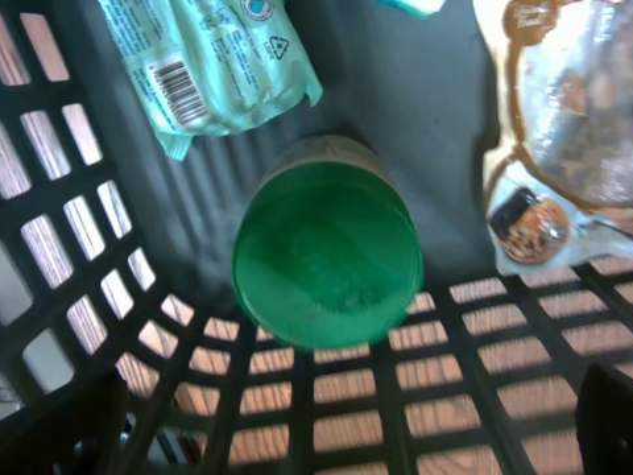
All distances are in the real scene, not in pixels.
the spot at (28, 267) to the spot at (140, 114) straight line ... 9.0 cm
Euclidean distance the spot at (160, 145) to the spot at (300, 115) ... 7.0 cm
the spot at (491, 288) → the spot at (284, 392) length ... 11.3 cm
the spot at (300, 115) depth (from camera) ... 20.9 cm
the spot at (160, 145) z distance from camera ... 21.4 cm
